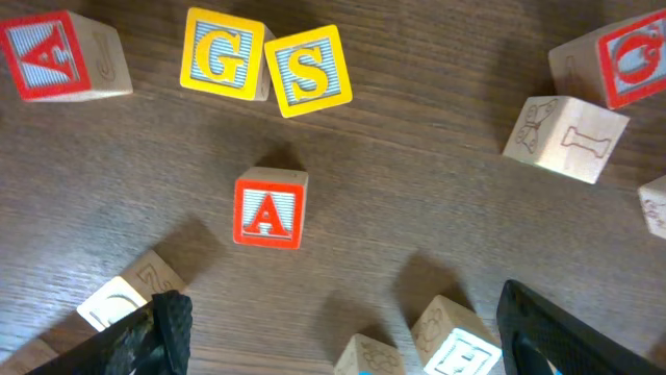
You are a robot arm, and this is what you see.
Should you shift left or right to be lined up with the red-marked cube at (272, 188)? Left for the red-marked cube at (272, 188).
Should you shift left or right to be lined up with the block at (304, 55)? Left for the block at (304, 55).
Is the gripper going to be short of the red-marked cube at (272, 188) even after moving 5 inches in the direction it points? no
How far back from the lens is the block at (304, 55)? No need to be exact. Approximately 5 inches.
